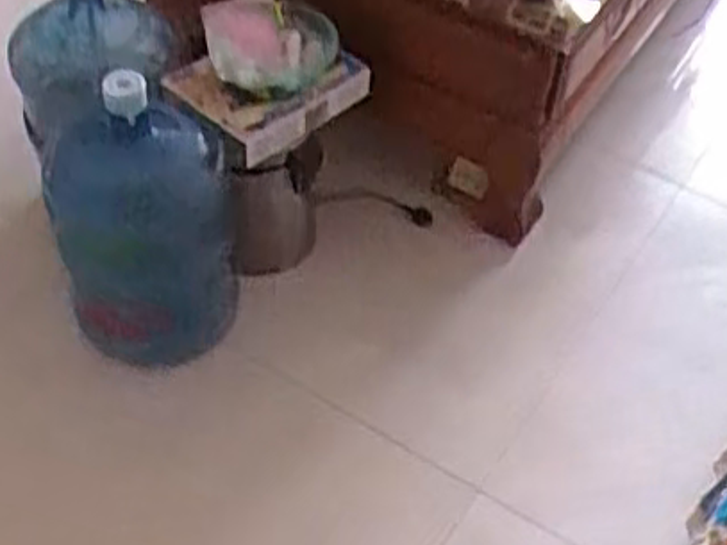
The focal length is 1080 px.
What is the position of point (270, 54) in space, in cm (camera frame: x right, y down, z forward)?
(-13.9, -32.5, 161.4)

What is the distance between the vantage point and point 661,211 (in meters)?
1.873

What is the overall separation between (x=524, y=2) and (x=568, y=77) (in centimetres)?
25.9

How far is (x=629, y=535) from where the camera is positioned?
65.98 inches

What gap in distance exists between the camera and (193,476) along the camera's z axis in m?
1.855

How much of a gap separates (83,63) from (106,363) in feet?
1.649

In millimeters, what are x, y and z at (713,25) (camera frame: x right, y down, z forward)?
(788, -555, 2442)

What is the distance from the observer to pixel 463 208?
2.003 metres

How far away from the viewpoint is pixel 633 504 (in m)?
1.662

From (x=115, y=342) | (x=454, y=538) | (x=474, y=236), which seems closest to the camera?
(x=454, y=538)

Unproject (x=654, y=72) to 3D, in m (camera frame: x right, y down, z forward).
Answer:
(0.532, -0.365, 1.979)

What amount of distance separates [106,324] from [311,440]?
0.391 meters

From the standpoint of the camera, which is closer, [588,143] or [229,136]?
[229,136]

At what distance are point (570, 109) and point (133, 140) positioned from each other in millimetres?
749

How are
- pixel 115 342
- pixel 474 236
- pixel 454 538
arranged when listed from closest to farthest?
pixel 454 538, pixel 115 342, pixel 474 236

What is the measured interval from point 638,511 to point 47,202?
107.0 cm

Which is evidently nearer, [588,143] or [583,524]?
[583,524]

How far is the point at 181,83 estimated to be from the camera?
1.669m

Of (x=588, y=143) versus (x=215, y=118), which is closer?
(x=215, y=118)

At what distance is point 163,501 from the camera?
1903mm

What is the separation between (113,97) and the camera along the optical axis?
155.1cm

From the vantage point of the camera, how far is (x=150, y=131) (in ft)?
5.007

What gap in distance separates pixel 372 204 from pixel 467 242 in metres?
0.192
